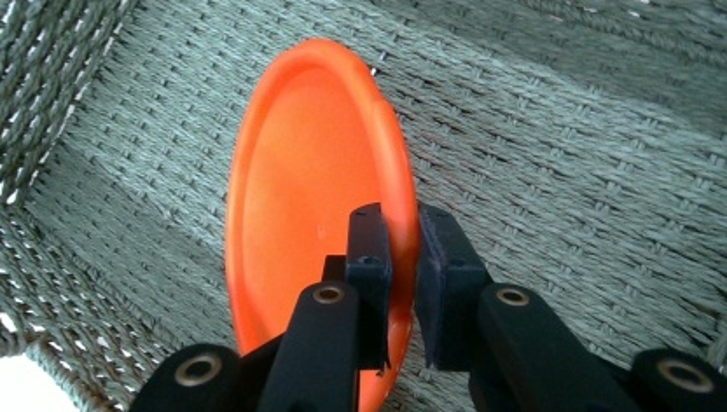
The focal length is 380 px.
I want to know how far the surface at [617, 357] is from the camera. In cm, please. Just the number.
15.7
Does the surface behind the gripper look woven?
Yes, it looks woven.
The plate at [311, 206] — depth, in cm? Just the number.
17.7
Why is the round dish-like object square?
It isn't square; it has a rounded, curved rim.
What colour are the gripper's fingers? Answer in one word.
Black
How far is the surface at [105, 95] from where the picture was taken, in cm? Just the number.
25.7
